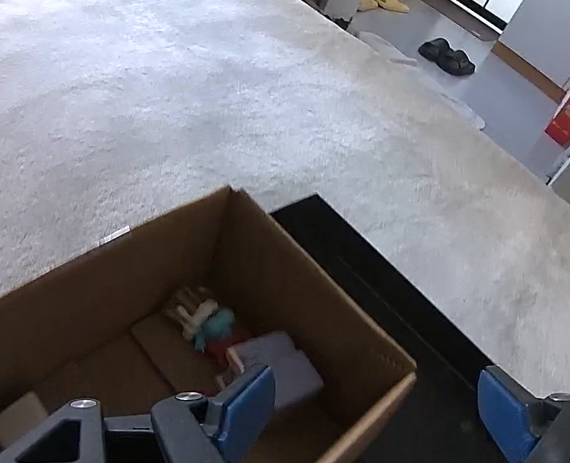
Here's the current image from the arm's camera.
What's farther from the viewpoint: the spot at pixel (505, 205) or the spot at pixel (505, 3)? The more distant is the spot at pixel (505, 3).
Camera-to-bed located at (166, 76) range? About 50.1cm from the camera.
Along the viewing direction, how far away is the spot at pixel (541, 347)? About 39.5cm from the camera.
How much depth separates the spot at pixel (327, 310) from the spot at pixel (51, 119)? That's about 15.5cm.
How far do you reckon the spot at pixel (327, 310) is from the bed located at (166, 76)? Around 36.4cm, point to point.
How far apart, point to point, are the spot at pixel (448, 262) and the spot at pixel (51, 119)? approx 39.6cm
